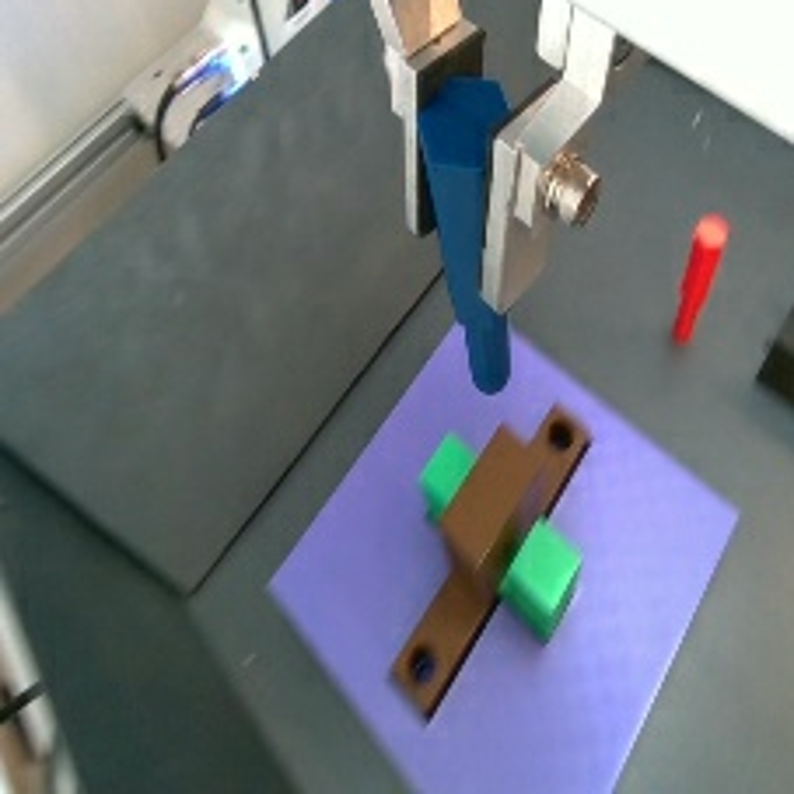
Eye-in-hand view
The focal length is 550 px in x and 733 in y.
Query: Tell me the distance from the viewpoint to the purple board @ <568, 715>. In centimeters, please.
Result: approximately 32.7 cm
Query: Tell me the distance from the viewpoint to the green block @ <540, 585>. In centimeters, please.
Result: approximately 30.8 cm
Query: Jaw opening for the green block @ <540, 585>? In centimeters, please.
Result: approximately 3.5 cm
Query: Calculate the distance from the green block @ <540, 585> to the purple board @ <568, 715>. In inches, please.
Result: approximately 2.8 in
